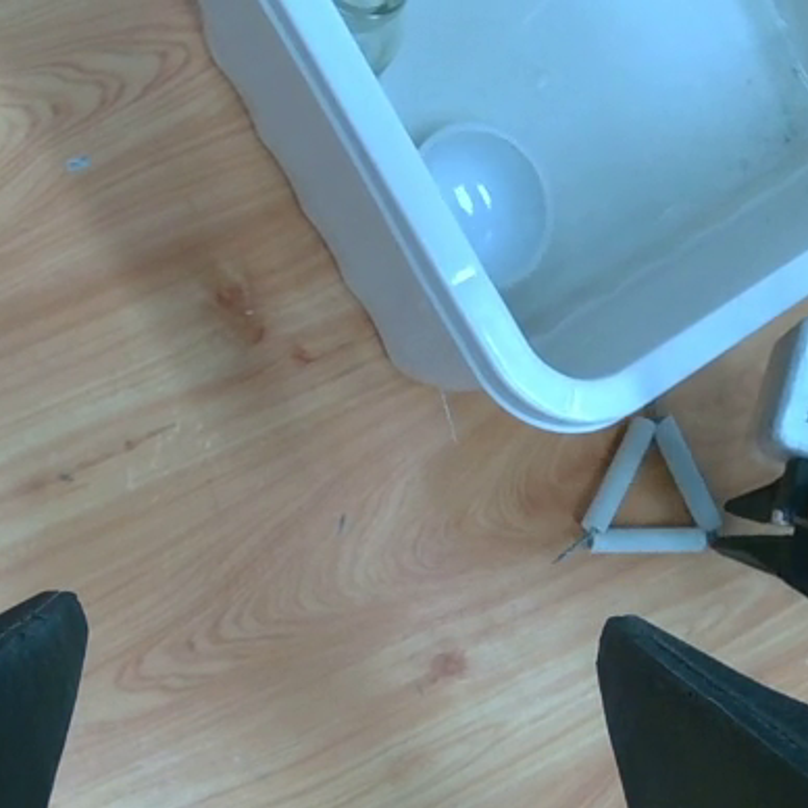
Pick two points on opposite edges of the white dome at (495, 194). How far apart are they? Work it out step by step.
Physical span ≈ 6.3 cm
Edge pixels: (459, 128), (534, 265)
Span in the image = √((534 - 459)² + (265 - 128)²) = 156 px
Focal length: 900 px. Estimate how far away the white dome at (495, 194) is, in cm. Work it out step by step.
Distance from the camera = focal length · physical span / span in the image = 900 · 6.3 / 156 = 36.3 cm
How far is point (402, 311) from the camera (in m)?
0.31
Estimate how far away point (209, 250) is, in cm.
35.1
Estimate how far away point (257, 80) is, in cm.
32.1
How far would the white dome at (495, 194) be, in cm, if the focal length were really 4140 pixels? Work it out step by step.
Distance from the camera = focal length · physical span / span in the image = 4140 · 6.3 / 156 = 167.2 cm
